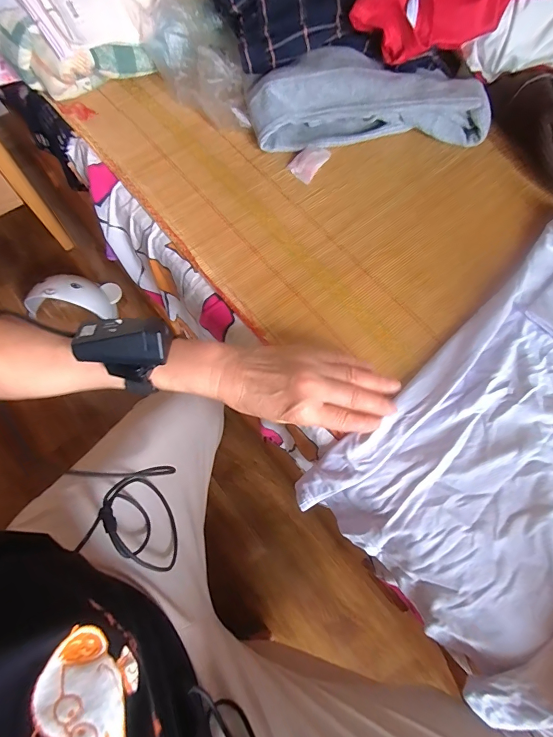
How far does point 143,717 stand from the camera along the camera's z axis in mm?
228

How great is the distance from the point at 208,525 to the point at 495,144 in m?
0.78

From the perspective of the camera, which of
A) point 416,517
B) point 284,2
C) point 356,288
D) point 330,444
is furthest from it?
point 284,2

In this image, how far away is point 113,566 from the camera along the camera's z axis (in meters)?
0.41

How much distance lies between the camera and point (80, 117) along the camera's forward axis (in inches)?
20.35

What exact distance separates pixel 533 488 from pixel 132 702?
35.5 cm

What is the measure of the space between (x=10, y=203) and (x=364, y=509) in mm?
867

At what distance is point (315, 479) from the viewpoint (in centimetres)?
38.1

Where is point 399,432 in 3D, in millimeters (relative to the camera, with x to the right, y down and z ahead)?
(117, 61, 362)

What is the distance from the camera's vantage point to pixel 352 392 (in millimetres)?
331

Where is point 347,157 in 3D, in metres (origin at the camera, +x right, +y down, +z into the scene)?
(0.094, -0.280, 0.504)

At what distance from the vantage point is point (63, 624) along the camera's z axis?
213 millimetres

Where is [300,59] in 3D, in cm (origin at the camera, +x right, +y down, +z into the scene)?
(3.1, -39.7, 48.8)

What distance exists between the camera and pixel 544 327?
41.1 cm

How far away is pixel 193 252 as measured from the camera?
1.445 feet

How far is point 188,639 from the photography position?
0.43 meters

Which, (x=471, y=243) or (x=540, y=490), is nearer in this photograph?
(x=540, y=490)

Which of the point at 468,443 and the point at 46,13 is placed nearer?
the point at 468,443

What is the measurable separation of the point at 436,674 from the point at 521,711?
34.5 cm

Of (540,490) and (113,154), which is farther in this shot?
(113,154)

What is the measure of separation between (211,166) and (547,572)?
561mm

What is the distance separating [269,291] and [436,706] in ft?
1.57

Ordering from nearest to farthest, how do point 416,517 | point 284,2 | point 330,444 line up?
point 416,517
point 330,444
point 284,2
